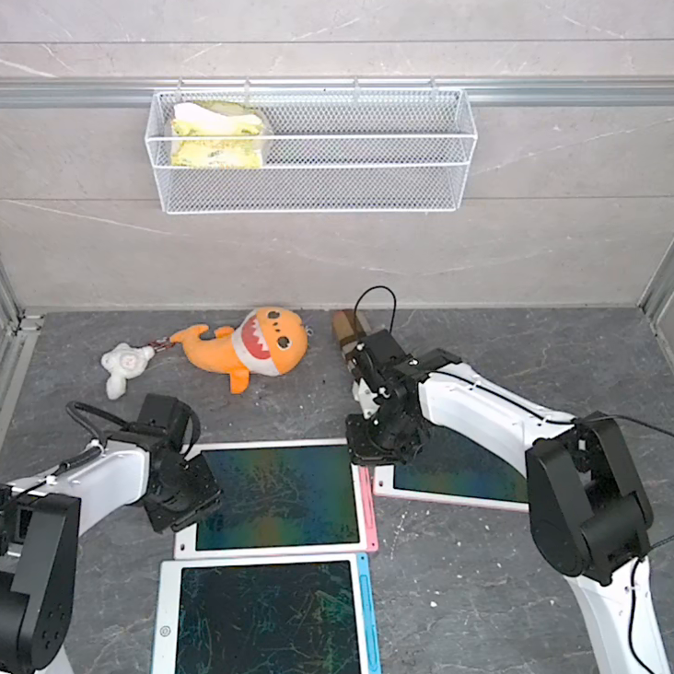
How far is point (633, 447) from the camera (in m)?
1.047
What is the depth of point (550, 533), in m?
0.607
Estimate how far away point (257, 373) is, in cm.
110.4
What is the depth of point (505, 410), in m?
0.662
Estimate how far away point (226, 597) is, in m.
0.890
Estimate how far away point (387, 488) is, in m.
0.997
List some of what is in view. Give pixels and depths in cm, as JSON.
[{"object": "white small plush toy", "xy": [122, 364], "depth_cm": 110.0}, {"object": "orange shark plush toy", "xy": [266, 341], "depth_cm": 107.1}, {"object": "blue framed writing tablet", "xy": [237, 632], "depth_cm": 86.0}]
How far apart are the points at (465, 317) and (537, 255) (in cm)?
16.2
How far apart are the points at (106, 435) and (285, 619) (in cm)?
35.2
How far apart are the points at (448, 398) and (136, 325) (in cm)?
68.3
